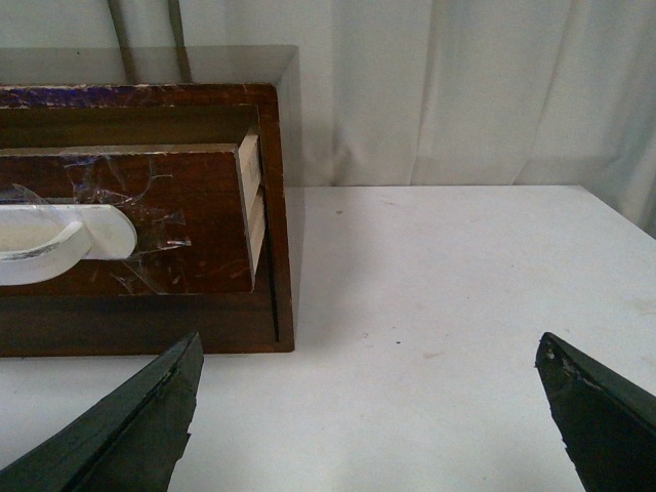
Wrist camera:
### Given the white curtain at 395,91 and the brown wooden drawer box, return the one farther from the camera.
the white curtain

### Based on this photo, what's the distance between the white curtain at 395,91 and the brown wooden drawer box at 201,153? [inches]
17.0 inches

